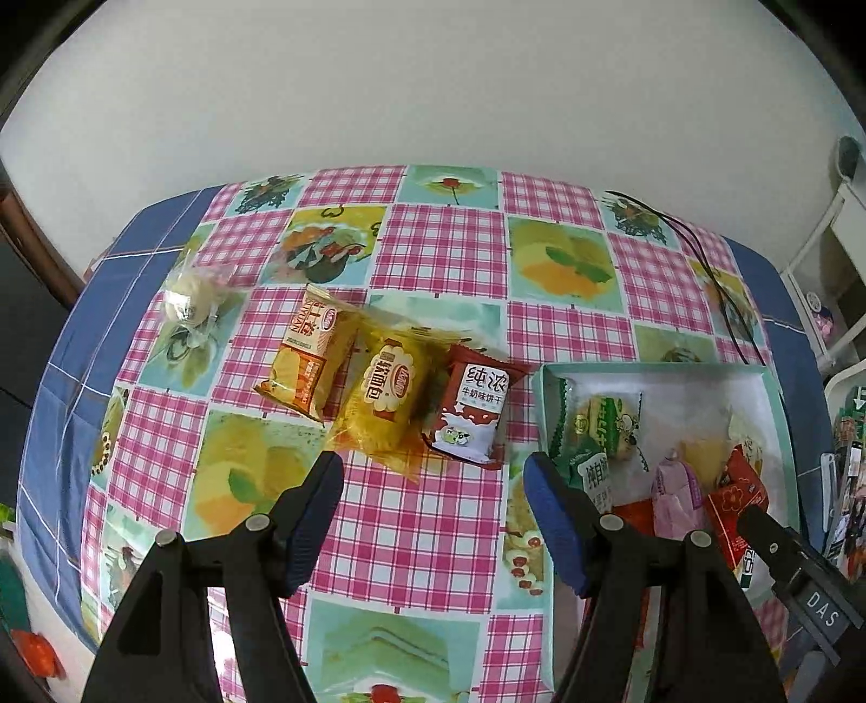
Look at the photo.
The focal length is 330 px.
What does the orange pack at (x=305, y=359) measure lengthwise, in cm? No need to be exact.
8 cm
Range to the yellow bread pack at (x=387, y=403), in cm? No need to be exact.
19 cm
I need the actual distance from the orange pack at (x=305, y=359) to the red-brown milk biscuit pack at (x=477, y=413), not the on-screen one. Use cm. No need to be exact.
12 cm
